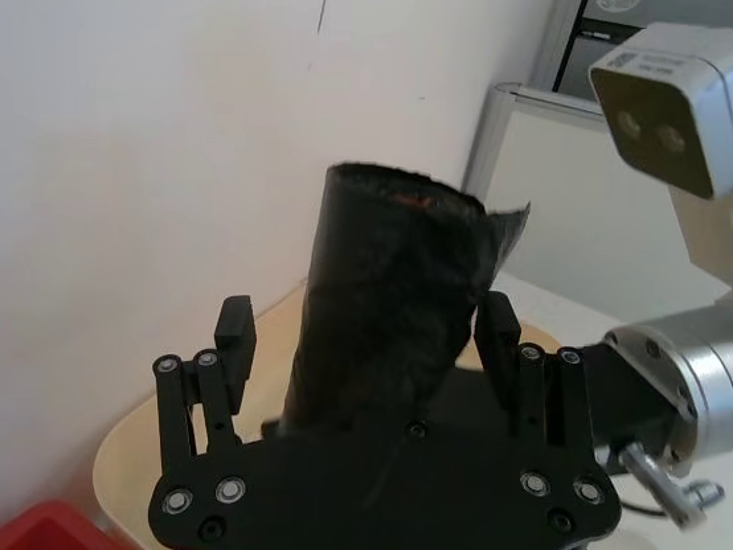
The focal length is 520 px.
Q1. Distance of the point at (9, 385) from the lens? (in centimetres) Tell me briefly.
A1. The point at (9, 385) has a depth from the camera of 25.5 centimetres.

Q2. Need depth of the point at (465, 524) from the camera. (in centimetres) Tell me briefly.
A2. The range from the camera to the point at (465, 524) is 10.1 centimetres.

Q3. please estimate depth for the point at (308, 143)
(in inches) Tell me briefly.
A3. The range from the camera to the point at (308, 143) is 16.2 inches.

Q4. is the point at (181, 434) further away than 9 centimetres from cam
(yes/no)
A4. yes

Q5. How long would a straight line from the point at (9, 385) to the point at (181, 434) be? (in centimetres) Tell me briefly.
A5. From the point at (9, 385) to the point at (181, 434) it is 17.6 centimetres.

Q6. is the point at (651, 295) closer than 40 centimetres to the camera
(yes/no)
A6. no

